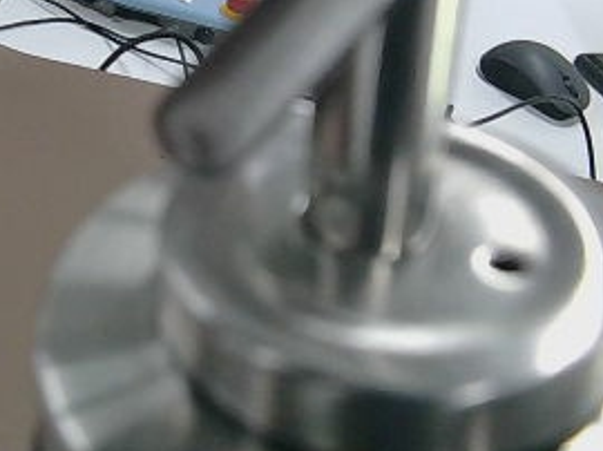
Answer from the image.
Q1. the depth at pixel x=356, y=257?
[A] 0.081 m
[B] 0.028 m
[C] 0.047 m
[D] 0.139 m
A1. D

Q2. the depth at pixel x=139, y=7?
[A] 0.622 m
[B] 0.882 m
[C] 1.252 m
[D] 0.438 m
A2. B

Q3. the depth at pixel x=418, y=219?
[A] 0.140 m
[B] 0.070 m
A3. A

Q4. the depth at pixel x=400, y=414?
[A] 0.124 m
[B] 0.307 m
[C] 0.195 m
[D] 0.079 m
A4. A

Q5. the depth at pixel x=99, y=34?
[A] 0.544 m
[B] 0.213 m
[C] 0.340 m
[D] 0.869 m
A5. D

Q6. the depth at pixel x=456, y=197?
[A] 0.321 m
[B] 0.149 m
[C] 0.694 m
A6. B

